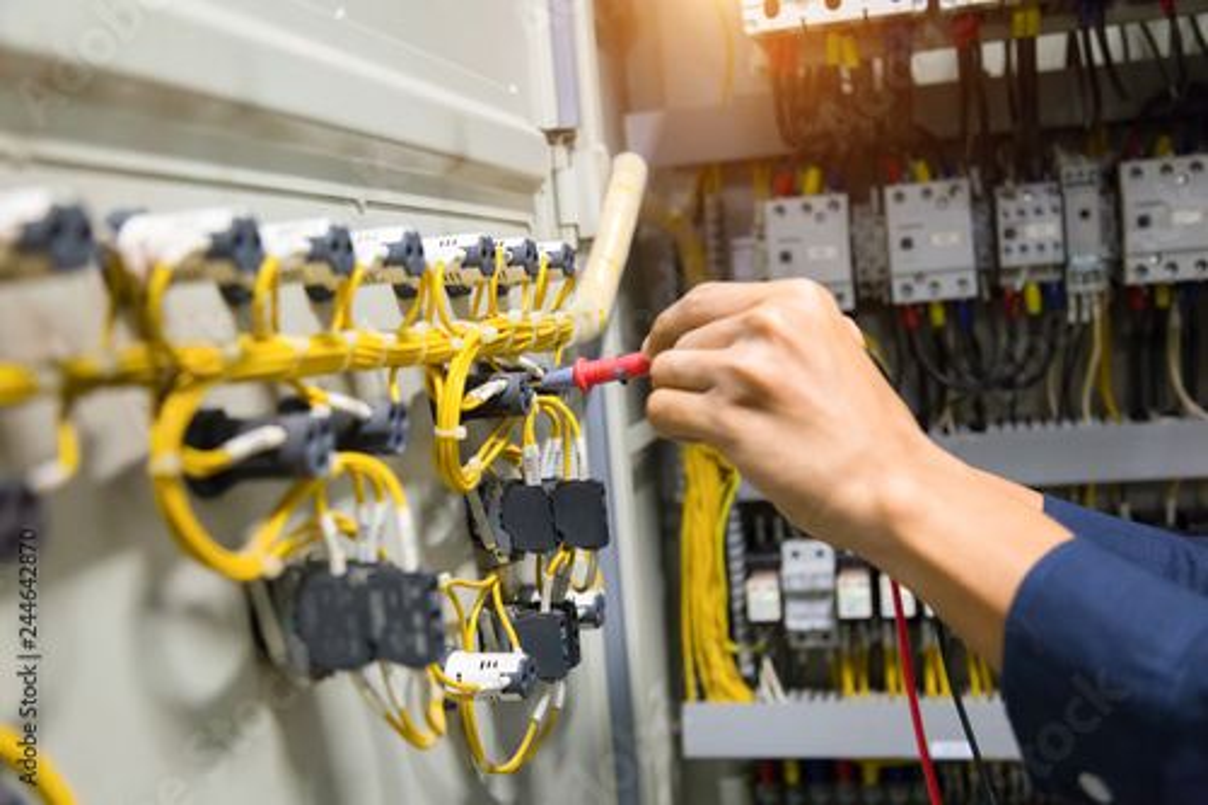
length (the terminal block at pixel column 353, row 617) = 8.2 cm
the terminal block at pixel column 353, row 617 vs the white plastic tube nearer camera = the terminal block
